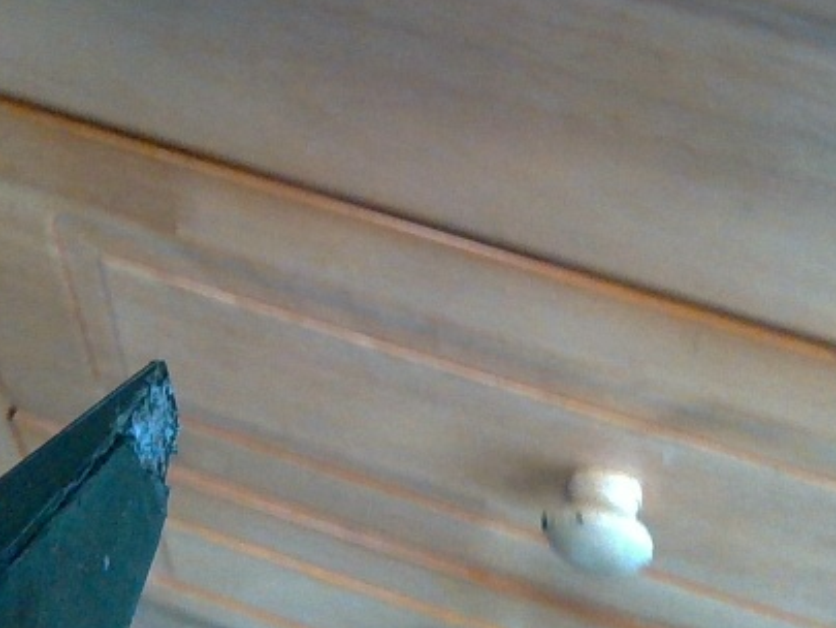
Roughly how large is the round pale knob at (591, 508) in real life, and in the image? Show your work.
Actual size ≈ 2.5 cm
Endpoints: (584, 472), (606, 573)
Size in the image = sqrt((606 - 584)^2 + (573 - 472)^2) = 103 px
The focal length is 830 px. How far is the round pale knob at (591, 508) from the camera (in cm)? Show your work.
Depth = focal length * actual size / size in the image = 830 * 2.5 / 103 = 20.1 cm
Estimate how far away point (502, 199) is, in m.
0.146
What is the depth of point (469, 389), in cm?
18.4
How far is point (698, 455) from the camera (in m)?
0.178
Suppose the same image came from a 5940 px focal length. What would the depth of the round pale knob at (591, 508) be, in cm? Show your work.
Depth = focal length * actual size / size in the image = 5940 * 2.5 / 103 = 144.2 cm
